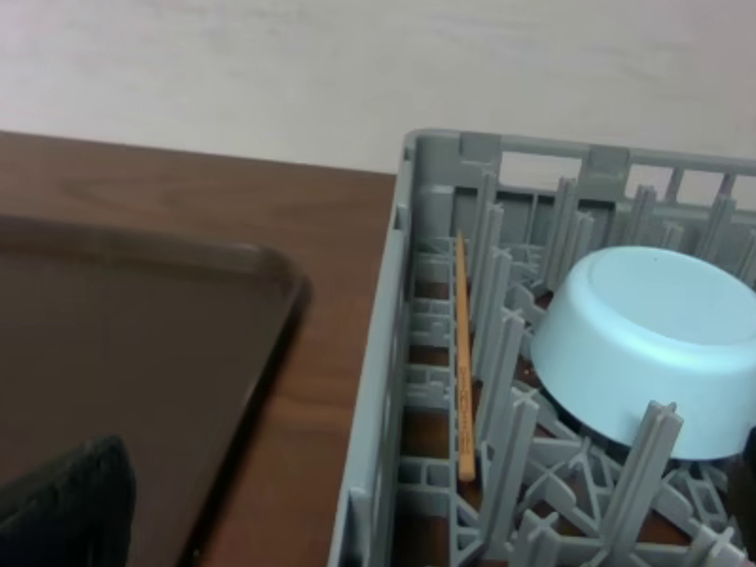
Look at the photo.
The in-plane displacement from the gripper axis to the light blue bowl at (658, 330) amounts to 10.0 cm to the right and 6.6 cm down.
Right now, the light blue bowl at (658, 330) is 19.5 cm from the gripper tips.
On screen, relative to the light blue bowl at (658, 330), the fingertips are lower.
